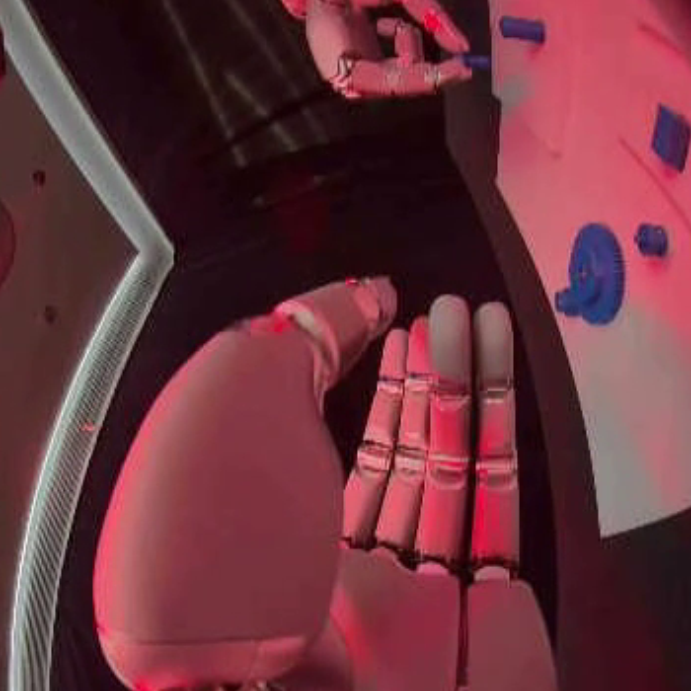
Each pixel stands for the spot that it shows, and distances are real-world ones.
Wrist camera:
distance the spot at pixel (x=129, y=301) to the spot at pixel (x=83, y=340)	32 cm
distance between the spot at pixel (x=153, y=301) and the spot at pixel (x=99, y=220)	52 cm
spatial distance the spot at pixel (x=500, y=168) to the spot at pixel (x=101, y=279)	172 cm
